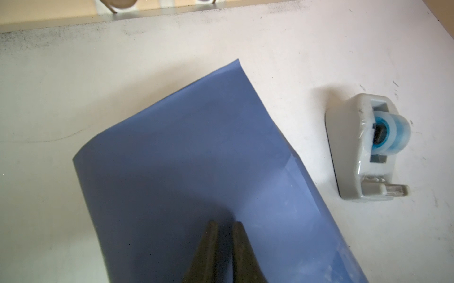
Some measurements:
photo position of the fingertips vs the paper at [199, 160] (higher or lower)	Lower.
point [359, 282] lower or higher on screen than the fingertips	Lower.
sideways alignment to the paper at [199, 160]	Left: 1.8 centimetres.
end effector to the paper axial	2.6 centimetres.
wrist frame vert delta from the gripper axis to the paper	Up: 3.0 centimetres.
